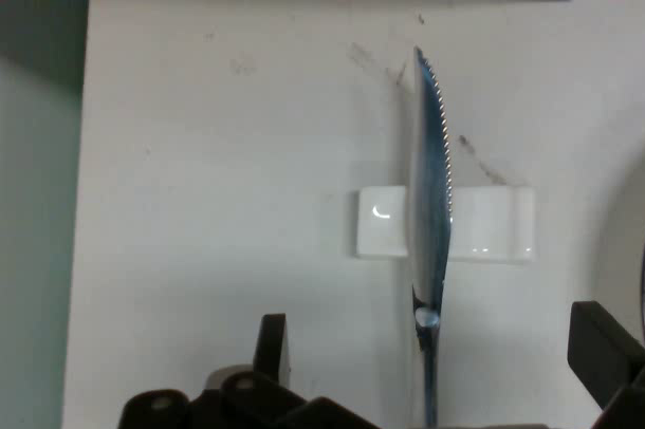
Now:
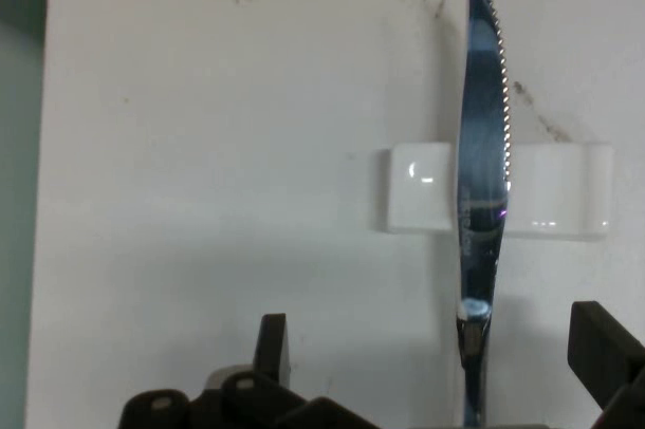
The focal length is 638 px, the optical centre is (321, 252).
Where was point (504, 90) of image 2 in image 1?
[446, 144]
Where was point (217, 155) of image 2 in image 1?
[219, 196]
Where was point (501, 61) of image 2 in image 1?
[443, 122]
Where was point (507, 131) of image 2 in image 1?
[448, 176]
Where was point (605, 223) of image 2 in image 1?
[528, 249]
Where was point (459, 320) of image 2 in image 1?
[418, 330]
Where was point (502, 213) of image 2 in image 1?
[447, 242]
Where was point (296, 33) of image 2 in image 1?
[284, 97]
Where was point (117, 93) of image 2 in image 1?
[138, 146]
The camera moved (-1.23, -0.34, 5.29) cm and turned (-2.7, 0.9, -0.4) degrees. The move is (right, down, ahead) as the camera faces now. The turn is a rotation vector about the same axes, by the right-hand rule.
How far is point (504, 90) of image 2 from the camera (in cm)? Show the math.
Same point in image 1: (446, 144)
Lens distortion: small
Without the rotation = (446, 144) rotated by (2.7, -0.9, 0.4) degrees = (438, 114)
Shift in x = 438 - 504 = -66 px
Pixels from centre = 438 - 321 = 117 px
Depth = (focal length · move right - pixels from centre · move ahead) / shift = (638 · (-1.23) - 117 · 5.29) / (-66) = (-784.74 - 618.93) / (-66) = -1403.67 / (-66) = 21.3 cm
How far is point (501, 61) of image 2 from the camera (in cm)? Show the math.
Same point in image 1: (443, 122)
Lens distortion: small
Without the rotation = (443, 122) rotated by (2.7, -0.9, 0.4) degrees = (435, 92)
Shift in x = 435 - 501 = -66 px
Pixels from centre = 435 - 321 = 114 px
Depth = (focal length · move right - pixels from centre · move ahead) / shift = (638 · (-1.23) - 114 · 5.29) / (-66) = (-784.74 - 603.06) / (-66) = -1387.8 / (-66) = 21.0 cm
